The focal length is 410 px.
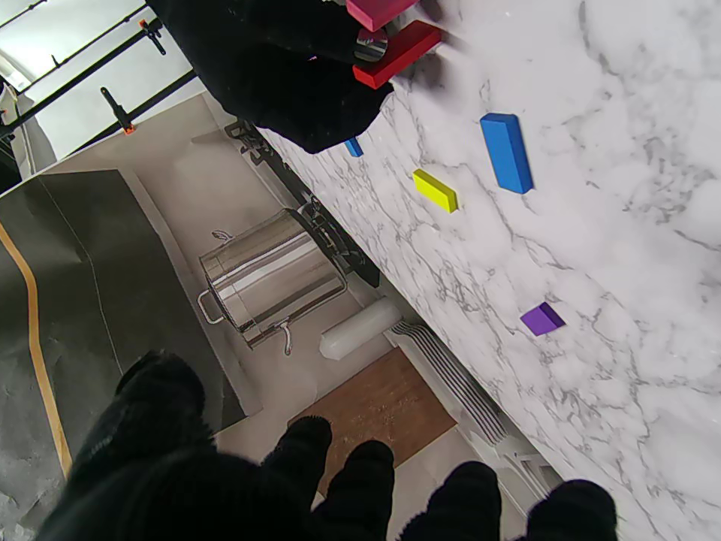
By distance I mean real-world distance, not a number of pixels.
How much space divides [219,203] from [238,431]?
21.62 inches

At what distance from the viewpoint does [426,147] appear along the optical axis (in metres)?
0.311

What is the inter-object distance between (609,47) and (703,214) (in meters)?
0.069

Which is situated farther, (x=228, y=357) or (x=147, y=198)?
(x=147, y=198)

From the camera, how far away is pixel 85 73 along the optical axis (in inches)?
54.44

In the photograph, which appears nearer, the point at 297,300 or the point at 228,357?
the point at 228,357

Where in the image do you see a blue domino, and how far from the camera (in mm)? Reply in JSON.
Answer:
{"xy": [506, 151], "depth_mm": 222}

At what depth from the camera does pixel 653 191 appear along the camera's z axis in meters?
0.170

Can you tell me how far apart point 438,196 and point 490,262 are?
0.070m

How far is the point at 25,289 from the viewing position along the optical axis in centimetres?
88.2

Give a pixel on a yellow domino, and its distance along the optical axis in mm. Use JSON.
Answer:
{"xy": [434, 191], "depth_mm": 329}

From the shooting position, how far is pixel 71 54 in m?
3.470

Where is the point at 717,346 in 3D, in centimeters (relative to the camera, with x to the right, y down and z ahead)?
(15.8, 3.4, 19.1)

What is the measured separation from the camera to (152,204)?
1.003 m

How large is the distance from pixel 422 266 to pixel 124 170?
2.946 feet

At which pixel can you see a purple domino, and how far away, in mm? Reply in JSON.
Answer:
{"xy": [543, 319], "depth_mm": 312}

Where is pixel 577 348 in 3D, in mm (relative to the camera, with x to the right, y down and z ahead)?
(157, 57, 307)

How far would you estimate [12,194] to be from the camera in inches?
38.54

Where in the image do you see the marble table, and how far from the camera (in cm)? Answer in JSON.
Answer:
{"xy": [648, 248], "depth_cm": 19.0}

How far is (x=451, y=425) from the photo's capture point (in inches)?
26.50

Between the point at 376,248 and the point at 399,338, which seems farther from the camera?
the point at 399,338
